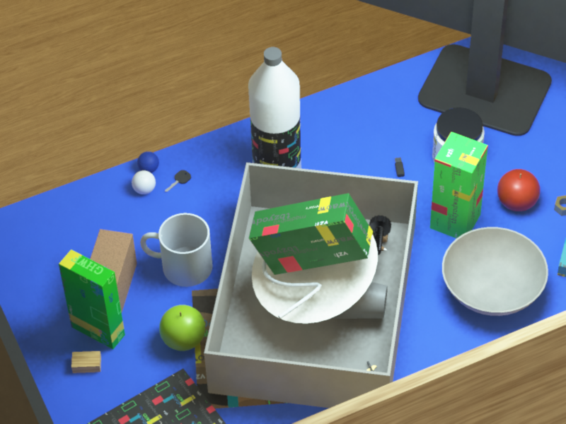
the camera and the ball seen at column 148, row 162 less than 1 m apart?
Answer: No
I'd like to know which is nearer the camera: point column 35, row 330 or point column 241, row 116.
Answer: Point column 35, row 330
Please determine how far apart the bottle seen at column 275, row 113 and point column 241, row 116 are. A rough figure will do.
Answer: 1.4 m
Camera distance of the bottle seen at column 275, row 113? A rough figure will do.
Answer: 3.0 m
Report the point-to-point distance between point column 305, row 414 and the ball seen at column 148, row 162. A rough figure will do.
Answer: 0.6 m
